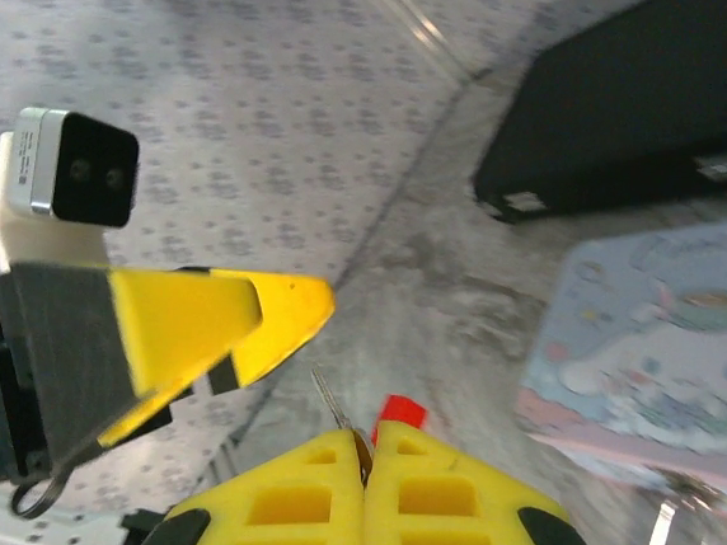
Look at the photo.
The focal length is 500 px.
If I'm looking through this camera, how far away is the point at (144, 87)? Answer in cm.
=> 67.6 centimetres
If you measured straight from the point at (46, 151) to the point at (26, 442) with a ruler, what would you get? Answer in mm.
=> 102 millimetres
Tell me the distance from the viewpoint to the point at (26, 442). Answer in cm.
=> 14.5 centimetres
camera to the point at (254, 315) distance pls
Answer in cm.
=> 14.5 centimetres
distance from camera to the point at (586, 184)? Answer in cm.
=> 40.1 centimetres
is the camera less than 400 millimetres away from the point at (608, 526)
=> yes
